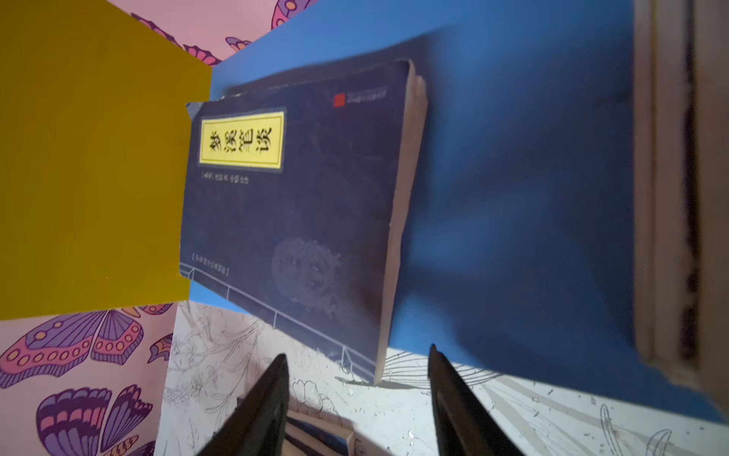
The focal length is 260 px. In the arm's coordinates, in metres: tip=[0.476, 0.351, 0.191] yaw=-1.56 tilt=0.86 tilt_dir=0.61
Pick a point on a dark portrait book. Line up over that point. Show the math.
Dark portrait book: at (305, 149)
Going straight down, the gripper lands at: (378, 356)
Gap right in the image ≈ -0.035 m
Gap up in the image ≈ 0.093 m
Image right, in the arm's axes = (cos(yaw), sin(yaw)) = (cos(-1.56), sin(-1.56)) = (0.011, -1.000)
Image up, in the arm's axes = (-sin(yaw), cos(yaw)) = (1.000, 0.011)
Move = gap right · image right + gap up · image up = -0.035 · (0.011, -1.000) + 0.093 · (1.000, 0.011) = (0.093, 0.036) m
New position = tip + move = (0.476, 0.351) + (0.093, 0.036) = (0.569, 0.387) m
Distance to move = √(0.093² + 0.036²) = 0.100 m
Lined up before the move (within 0.02 m)? 0.100 ≥ 0.02, so no
